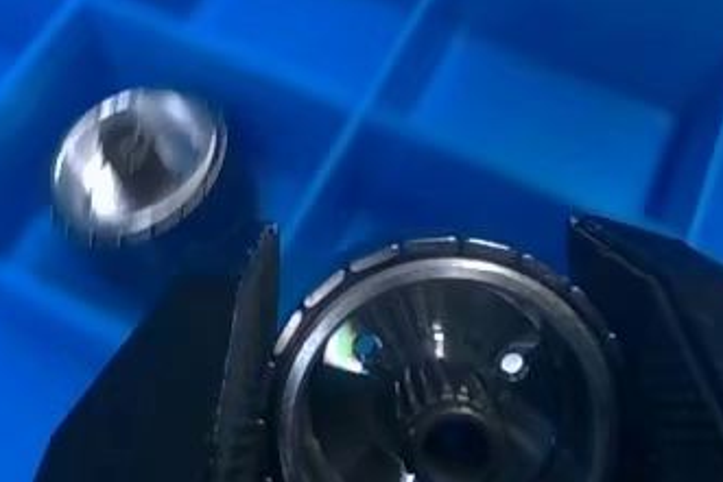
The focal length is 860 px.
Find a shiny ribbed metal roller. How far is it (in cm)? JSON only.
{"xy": [444, 398], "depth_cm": 7.5}
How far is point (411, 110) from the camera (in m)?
0.18
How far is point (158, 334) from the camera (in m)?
0.07
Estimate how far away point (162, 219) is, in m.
0.15
